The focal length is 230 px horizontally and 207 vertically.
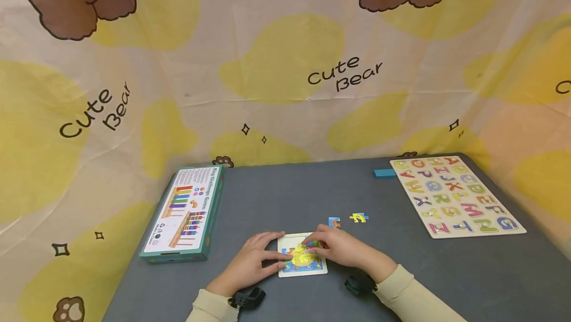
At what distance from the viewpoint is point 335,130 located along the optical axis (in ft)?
2.295

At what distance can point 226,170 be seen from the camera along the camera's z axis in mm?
814

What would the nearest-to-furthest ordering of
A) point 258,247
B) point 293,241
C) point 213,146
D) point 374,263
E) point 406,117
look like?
point 374,263 < point 258,247 < point 293,241 < point 406,117 < point 213,146

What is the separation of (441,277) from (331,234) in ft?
0.818

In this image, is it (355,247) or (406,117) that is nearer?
(355,247)

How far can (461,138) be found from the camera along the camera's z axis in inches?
29.33

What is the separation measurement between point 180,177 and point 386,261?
0.616 metres

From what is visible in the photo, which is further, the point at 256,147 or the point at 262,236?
the point at 256,147

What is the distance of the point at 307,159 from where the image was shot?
0.790 metres

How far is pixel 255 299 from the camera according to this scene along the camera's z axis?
464mm

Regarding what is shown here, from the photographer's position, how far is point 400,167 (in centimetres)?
74.1

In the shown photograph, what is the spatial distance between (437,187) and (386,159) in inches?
7.19

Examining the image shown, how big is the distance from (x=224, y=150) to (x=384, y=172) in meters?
0.522

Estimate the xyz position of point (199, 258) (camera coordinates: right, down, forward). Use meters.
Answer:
(-0.202, 0.255, 0.547)

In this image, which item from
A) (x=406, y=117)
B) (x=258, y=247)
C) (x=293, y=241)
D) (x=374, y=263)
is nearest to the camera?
(x=374, y=263)

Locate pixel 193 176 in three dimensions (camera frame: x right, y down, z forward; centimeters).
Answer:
(-28.8, 5.5, 72.4)

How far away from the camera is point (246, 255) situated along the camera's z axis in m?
0.505

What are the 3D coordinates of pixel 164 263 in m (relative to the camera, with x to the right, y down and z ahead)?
(-0.278, 0.260, 0.535)

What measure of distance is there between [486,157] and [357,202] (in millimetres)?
463

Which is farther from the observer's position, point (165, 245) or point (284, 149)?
point (284, 149)

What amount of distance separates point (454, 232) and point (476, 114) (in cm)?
39.9

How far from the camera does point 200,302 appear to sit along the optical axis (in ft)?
1.434

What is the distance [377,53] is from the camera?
0.540 metres
